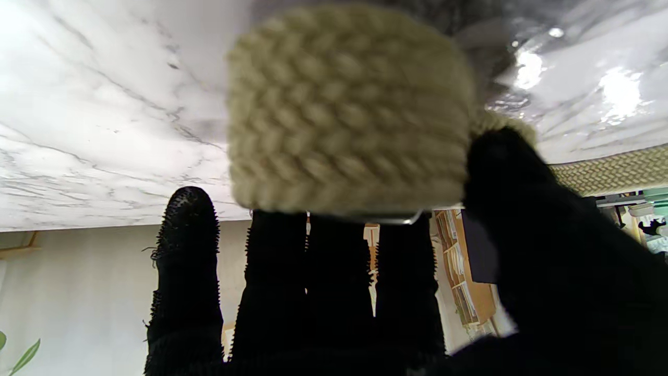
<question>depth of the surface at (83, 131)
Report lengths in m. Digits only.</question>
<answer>0.107</answer>
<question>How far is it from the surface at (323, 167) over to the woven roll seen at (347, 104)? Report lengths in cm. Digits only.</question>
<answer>1.4</answer>
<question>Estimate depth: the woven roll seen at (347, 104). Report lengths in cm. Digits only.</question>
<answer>6.0</answer>
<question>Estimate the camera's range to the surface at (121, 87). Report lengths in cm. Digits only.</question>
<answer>8.2</answer>
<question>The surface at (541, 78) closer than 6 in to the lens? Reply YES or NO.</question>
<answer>YES</answer>
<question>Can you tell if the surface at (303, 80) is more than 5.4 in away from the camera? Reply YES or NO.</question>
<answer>NO</answer>
